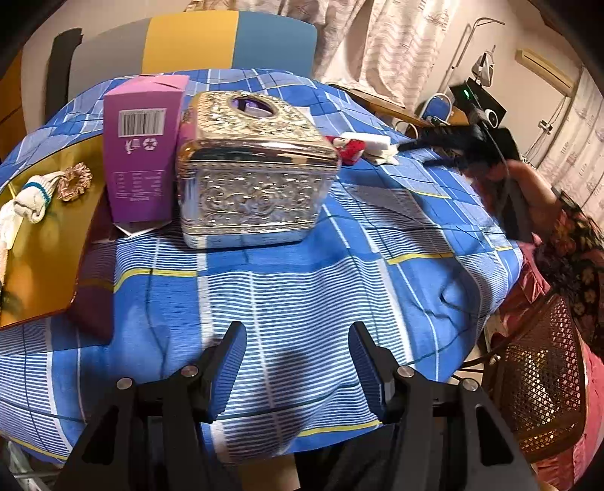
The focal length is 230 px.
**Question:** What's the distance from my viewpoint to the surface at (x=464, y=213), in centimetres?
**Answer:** 40.2 centimetres.

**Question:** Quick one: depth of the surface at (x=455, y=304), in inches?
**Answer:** 8.9 inches.

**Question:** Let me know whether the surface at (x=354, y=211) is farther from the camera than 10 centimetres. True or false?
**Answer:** True.

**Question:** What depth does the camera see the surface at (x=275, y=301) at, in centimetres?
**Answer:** 17.6 centimetres.

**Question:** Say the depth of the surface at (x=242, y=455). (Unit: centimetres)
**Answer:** 10.8 centimetres.

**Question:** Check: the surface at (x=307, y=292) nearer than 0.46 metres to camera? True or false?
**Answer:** True.

